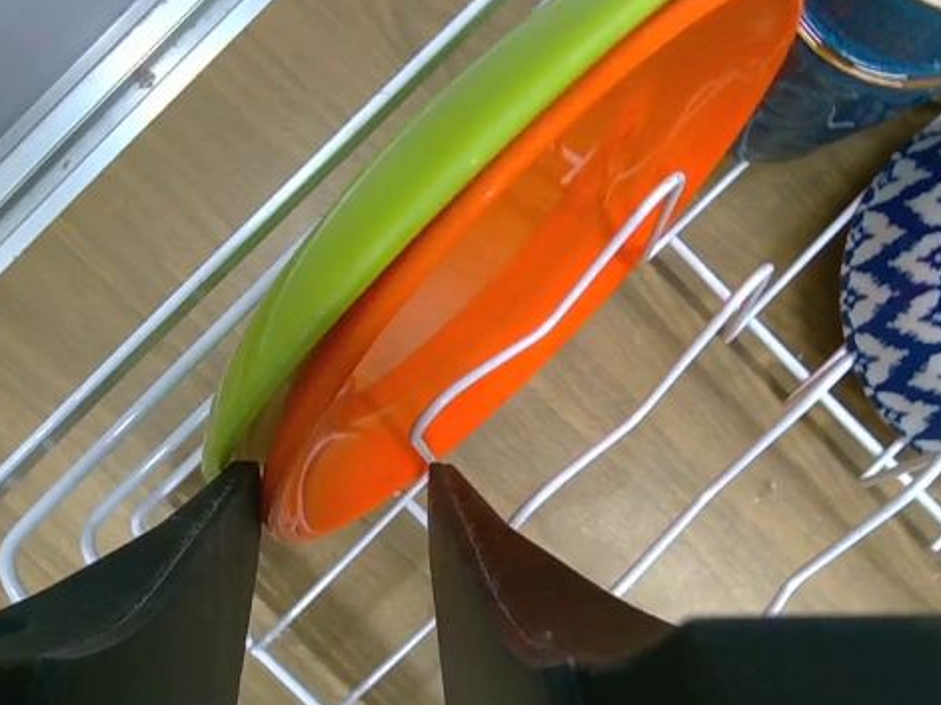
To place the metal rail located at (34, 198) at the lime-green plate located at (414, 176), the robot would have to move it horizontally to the right in the image.
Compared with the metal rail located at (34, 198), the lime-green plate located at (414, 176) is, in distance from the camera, closer.
